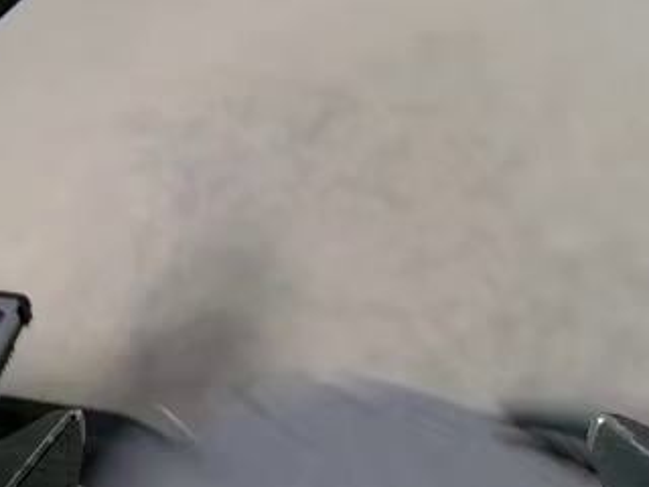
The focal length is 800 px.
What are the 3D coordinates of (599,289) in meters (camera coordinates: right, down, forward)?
(0.069, 0.012, 0.209)

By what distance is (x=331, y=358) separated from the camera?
9.20 inches

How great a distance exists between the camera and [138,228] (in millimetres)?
333

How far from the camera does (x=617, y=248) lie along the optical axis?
8.49 inches

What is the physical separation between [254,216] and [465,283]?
0.100m

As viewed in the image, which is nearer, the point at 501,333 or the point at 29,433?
the point at 29,433

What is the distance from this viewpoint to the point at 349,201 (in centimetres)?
28.0

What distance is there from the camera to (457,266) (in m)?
0.237

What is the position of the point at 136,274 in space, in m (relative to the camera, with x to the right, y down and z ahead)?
(-0.074, 0.012, 0.312)

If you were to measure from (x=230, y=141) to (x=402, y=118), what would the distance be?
8.3cm

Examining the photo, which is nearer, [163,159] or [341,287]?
[341,287]

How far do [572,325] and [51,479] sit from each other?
15.0 cm

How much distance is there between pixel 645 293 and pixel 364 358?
74mm

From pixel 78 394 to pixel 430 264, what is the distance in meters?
0.135

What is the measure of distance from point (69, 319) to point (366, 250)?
131mm

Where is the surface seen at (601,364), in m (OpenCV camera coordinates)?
(0.065, 0.029, 0.194)

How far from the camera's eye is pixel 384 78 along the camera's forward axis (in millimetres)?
319

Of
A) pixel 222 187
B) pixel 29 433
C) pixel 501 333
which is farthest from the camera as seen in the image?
pixel 222 187

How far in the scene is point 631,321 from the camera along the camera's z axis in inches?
7.83

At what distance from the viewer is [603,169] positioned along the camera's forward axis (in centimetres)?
23.6

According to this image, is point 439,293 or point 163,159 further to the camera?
point 163,159

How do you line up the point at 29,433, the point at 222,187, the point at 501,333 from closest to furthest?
1. the point at 29,433
2. the point at 501,333
3. the point at 222,187

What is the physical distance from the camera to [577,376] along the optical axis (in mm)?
194
